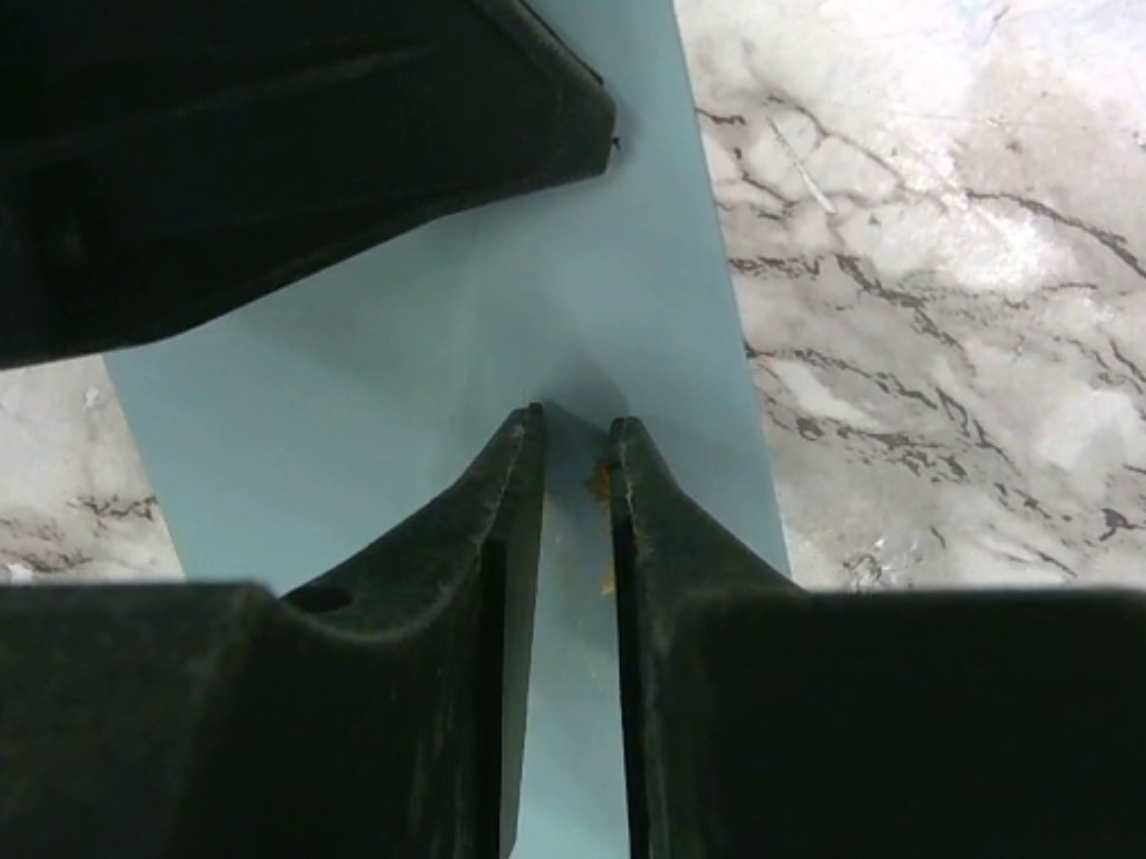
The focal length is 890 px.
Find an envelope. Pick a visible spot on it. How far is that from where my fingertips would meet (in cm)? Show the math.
Where the fingertips would meet: pixel (582, 439), depth ≈ 14.9 cm
Envelope: pixel (297, 423), depth ≈ 15.7 cm
Ahead = object depth - fingertip depth = 15.7 - 14.9 = 0.8 cm
Right of the fingertips ≈ -5.1 cm
Down from the fingertips ≈ -0.2 cm
Distance = sqrt(ahead^2 + right^2 + down^2) = sqrt(0.8^2 + (-5.1)^2 + (-0.2)^2) = 5.2 cm
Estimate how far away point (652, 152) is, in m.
0.140
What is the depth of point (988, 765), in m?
0.030
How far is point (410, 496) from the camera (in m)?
0.159
